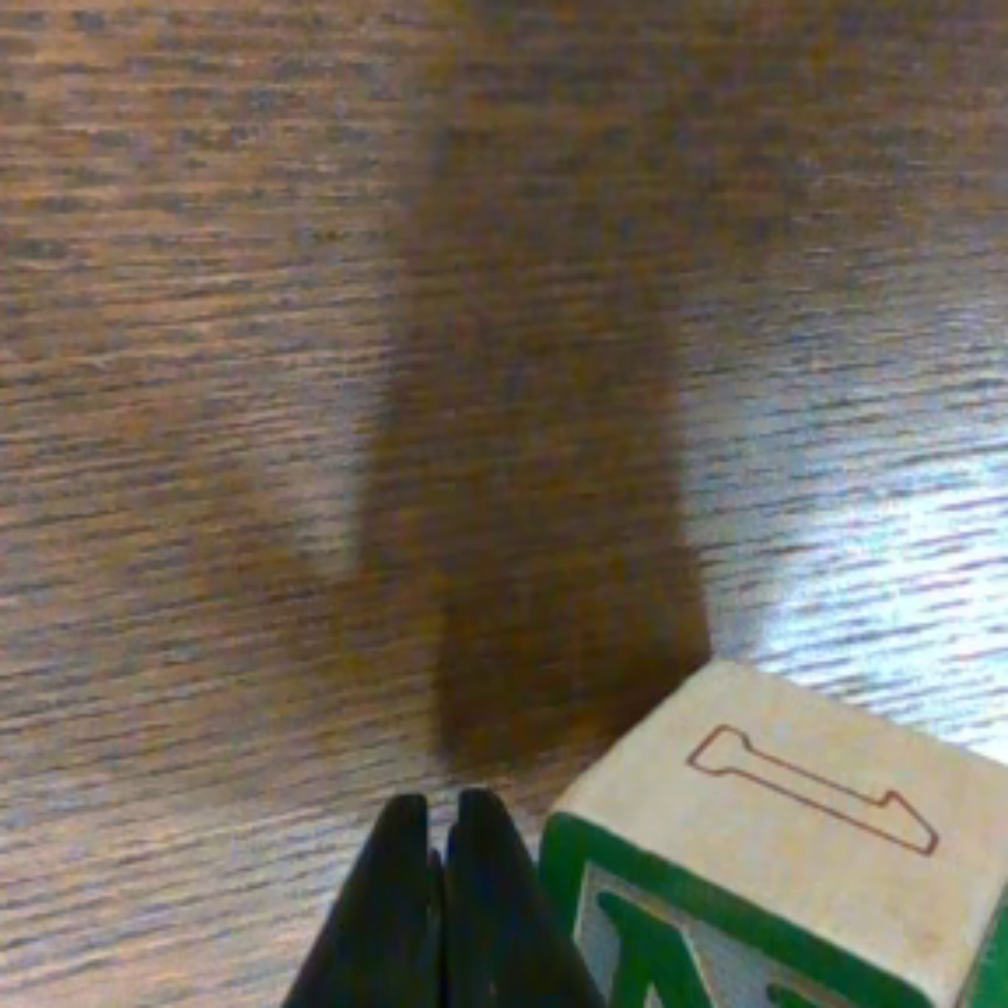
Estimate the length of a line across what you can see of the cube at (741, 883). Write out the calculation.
Actual size: about 3.0 cm
Edges: (553, 810), (963, 970)
Size in the image = sqrt((963 - 553)^2 + (970 - 810)^2) = 440 px
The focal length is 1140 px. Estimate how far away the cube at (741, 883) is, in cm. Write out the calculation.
Depth = focal length * actual size / size in the image = 1140 * 3.0 / 440 = 7.8 cm
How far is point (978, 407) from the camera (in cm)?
10.8
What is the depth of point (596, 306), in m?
0.093
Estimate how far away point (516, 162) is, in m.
0.087
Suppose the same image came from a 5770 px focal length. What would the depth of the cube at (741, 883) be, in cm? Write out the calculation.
Depth = focal length * actual size / size in the image = 5770 * 3.0 / 440 = 39.3 cm
